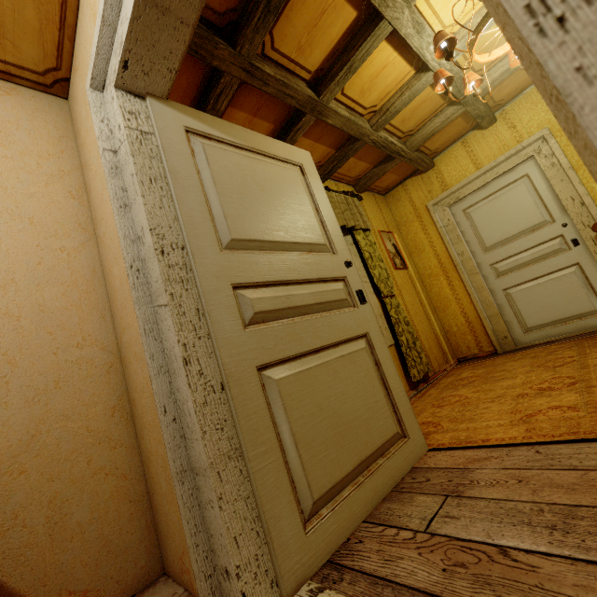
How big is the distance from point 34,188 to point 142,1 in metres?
1.23

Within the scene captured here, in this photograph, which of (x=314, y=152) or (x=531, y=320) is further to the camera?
(x=531, y=320)

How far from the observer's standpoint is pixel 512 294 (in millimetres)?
3930

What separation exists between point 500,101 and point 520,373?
3.30 meters

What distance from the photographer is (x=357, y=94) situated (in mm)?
2850

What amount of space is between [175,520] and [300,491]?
23.1 inches

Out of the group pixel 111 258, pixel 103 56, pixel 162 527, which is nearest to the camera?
pixel 103 56

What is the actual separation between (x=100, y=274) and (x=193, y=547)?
1.49 m

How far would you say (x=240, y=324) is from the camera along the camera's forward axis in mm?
1232

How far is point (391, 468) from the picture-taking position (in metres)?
1.47

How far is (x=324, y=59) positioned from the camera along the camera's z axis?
2398 millimetres

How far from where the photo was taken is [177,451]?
1.07 metres

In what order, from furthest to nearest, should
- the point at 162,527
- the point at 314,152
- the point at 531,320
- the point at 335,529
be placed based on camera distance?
the point at 531,320 → the point at 314,152 → the point at 162,527 → the point at 335,529

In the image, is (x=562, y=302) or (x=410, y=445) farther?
(x=562, y=302)

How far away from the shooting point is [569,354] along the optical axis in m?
2.72

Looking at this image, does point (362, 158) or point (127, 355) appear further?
point (362, 158)

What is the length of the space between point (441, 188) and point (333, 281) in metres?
3.55

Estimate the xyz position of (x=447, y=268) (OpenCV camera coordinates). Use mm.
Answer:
(2206, -449, 4426)

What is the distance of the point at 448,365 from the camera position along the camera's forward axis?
419 cm

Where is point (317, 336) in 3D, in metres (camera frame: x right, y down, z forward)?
(0.10, 0.19, 1.50)

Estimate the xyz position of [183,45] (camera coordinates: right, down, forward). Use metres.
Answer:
(-0.49, -1.07, 1.26)

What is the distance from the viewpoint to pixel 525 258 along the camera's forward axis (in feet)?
12.5

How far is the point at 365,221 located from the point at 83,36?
120 inches
